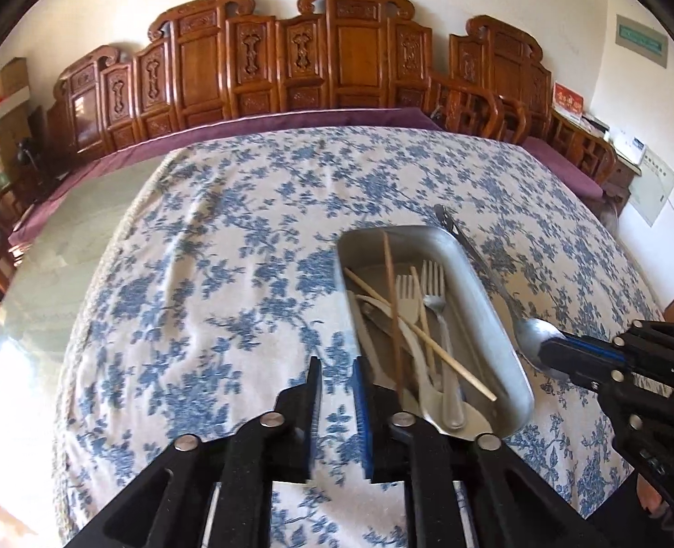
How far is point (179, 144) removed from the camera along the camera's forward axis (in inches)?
35.68

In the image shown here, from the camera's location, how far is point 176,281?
287 mm

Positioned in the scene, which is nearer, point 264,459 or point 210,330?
point 264,459

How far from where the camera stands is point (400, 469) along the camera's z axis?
6.1cm

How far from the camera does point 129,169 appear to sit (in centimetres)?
53.3

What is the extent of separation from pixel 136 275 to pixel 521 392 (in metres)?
0.428

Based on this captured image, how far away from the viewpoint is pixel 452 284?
0.277 metres

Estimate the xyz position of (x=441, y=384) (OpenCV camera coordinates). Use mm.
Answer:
(82, 86, 198)

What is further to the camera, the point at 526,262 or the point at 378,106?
the point at 378,106

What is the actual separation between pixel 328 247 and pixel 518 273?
24.7 cm

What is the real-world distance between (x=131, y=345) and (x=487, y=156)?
755mm

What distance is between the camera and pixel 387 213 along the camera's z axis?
1.230 ft

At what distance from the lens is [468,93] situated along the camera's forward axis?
2.529 feet

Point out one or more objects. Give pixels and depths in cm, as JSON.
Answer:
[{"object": "dark wooden chopstick", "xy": [392, 305], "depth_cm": 24.9}, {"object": "flowered tablecloth", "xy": [229, 277], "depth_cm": 29.4}, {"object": "spoon", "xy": [538, 336], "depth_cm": 12.1}, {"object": "metal tray", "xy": [476, 307], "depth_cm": 23.1}]

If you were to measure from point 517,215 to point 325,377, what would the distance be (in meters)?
0.410

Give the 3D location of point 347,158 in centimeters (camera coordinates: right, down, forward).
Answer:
(1.9, -21.3, 48.9)

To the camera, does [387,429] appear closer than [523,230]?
Yes

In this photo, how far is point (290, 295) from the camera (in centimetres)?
28.0
